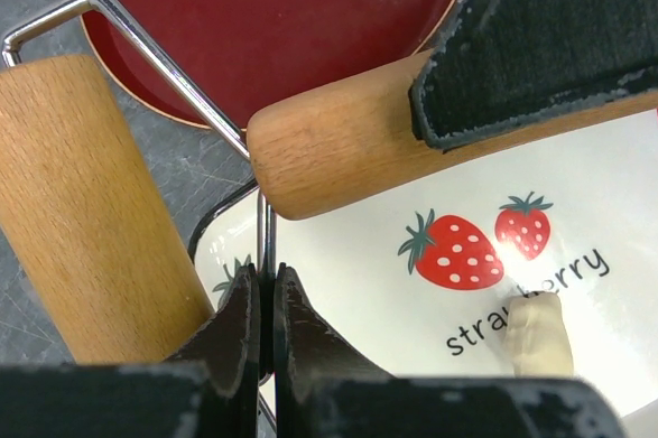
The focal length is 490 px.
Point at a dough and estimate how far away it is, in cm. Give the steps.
Position in the image: (539, 335)
Edge pixels: (504, 343), (567, 333)
Span in the image = √((567 − 504)² + (343 − 333)²) = 64 px
Physical span ≈ 3.5 cm
Depth = focal length × physical span ÷ span in the image = 490 × 3.5 ÷ 64 = 26.8 cm
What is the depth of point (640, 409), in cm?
27.9
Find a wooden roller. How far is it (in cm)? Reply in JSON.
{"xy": [75, 206], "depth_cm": 11.2}
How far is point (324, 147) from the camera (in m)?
0.103
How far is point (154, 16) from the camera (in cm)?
38.4
